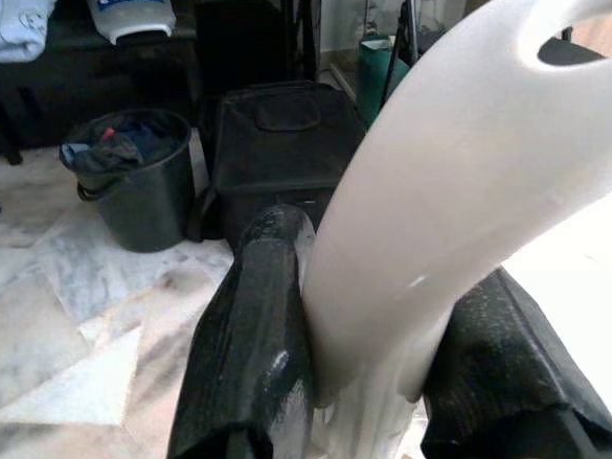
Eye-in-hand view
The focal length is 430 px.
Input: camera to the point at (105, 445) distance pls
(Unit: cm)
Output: 74.3 cm
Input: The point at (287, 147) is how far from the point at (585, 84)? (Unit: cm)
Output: 90.8 cm
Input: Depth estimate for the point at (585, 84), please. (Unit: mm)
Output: 72 mm
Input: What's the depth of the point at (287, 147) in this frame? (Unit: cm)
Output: 96.0 cm
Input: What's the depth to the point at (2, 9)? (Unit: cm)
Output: 85.7 cm
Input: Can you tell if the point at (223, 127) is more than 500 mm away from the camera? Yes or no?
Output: yes
